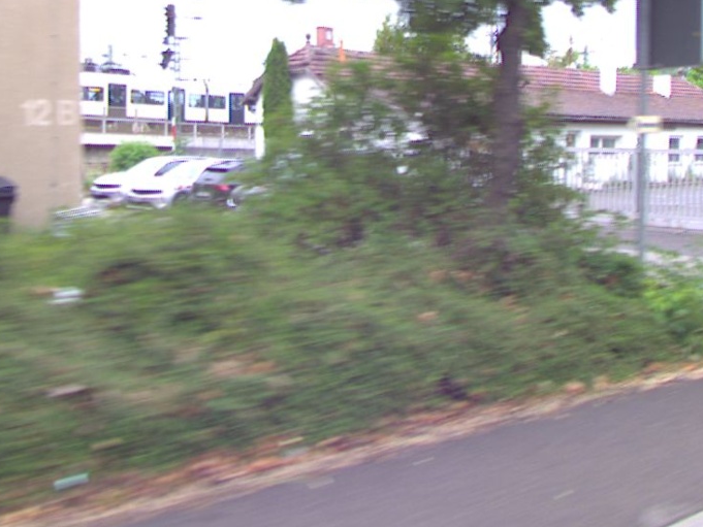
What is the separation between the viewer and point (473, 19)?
9.90 m

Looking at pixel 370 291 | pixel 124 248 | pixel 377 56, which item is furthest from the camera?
pixel 377 56

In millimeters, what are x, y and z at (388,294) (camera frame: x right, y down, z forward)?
(237, 191, 6902)

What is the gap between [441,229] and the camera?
30.8 feet

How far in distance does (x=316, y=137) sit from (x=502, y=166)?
92.0 inches

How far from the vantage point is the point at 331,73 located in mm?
11122

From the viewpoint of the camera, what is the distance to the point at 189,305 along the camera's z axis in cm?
600

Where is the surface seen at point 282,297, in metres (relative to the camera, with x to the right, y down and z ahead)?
(-0.42, 0.20, 6.23)

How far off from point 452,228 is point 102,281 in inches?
143

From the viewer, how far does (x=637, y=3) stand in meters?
9.40

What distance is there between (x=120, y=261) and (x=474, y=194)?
16.4ft

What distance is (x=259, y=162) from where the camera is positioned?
11169mm

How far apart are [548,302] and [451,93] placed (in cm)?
396

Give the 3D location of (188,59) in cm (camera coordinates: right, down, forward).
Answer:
(-783, -940, 4794)

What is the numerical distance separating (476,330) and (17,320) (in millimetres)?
2997

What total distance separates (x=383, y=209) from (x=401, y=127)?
72.2 inches

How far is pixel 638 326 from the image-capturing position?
7968mm

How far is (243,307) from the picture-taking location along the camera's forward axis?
6.00m

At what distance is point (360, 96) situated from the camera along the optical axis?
11.3 m

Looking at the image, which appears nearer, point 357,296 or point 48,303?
point 48,303

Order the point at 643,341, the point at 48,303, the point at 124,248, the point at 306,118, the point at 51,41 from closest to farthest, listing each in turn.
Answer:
the point at 48,303
the point at 124,248
the point at 643,341
the point at 306,118
the point at 51,41

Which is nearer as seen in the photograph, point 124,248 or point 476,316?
point 124,248
